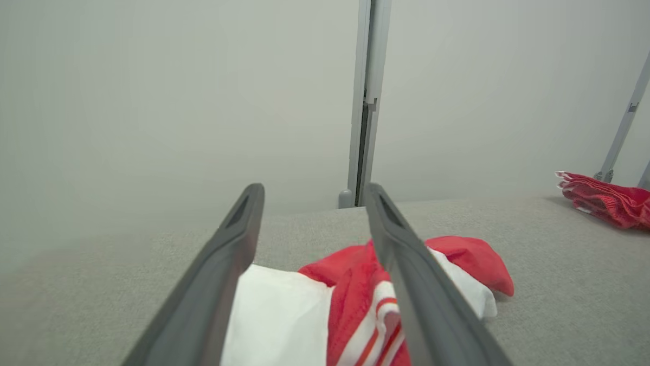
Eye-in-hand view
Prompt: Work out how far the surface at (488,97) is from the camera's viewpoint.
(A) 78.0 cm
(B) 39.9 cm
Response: A

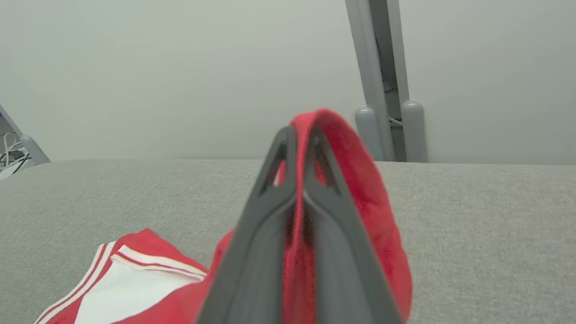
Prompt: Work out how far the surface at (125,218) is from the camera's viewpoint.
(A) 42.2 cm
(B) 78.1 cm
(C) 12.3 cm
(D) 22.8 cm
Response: A

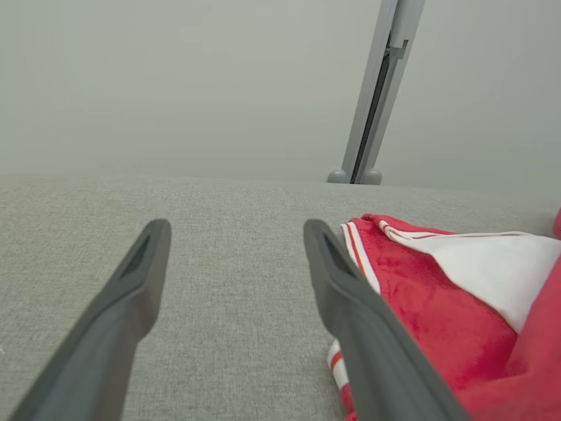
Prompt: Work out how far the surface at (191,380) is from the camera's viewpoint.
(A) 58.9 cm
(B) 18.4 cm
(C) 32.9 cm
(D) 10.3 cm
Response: B

